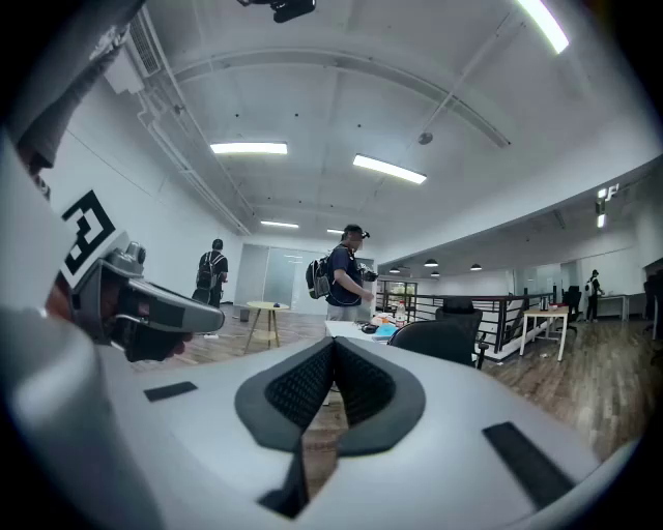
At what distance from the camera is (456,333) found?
0.516m

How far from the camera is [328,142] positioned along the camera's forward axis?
2.617 metres

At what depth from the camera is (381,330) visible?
1.006m

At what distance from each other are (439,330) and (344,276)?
968mm

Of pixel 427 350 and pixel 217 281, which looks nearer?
pixel 427 350

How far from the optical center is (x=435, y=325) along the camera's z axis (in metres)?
0.524

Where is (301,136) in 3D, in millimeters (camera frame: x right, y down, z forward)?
(-580, -2364, 2484)

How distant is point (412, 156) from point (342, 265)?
2.906 metres

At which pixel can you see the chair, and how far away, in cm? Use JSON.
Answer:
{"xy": [440, 340], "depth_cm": 50.6}

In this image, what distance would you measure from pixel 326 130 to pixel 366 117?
2.421 ft

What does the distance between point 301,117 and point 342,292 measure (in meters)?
2.854

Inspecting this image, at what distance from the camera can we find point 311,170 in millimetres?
3458

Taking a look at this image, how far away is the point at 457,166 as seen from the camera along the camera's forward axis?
2.502 metres

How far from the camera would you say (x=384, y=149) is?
2.623 m

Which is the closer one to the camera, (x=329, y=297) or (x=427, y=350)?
(x=427, y=350)

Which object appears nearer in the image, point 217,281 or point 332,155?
point 217,281

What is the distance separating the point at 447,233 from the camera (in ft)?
10.152

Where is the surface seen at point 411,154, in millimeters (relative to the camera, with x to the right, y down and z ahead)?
(1588, -2135, 2604)
